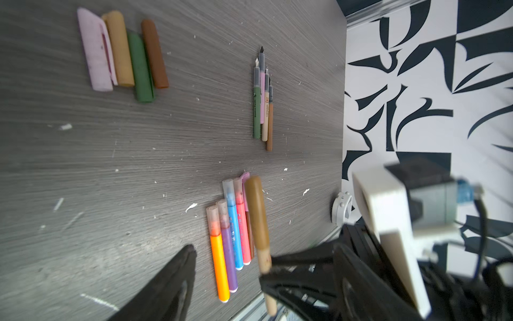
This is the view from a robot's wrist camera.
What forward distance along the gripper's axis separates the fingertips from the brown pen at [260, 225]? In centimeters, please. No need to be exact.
Around 4 centimeters
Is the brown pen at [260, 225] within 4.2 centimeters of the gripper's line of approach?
Yes
